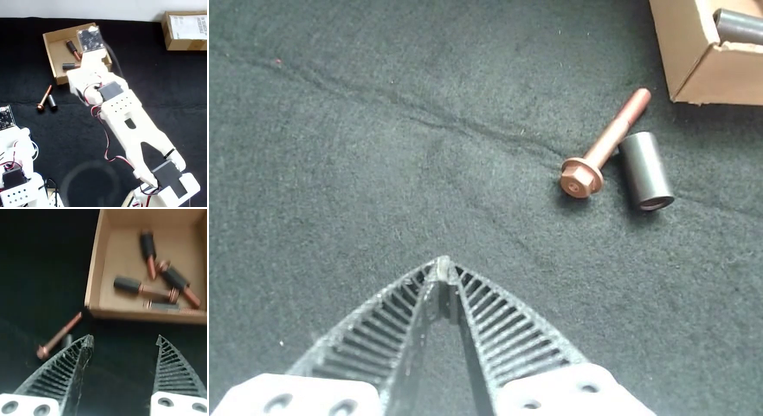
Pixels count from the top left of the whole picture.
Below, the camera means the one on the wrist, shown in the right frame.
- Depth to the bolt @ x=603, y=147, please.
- The depth is 25.8cm.
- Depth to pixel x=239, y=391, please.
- The depth is 7.2cm.
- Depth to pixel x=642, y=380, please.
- The depth is 21.6cm.
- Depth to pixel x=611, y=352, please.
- The depth is 22.2cm.
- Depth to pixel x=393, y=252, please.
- The depth is 24.0cm.
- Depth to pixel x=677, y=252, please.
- The depth is 24.6cm.
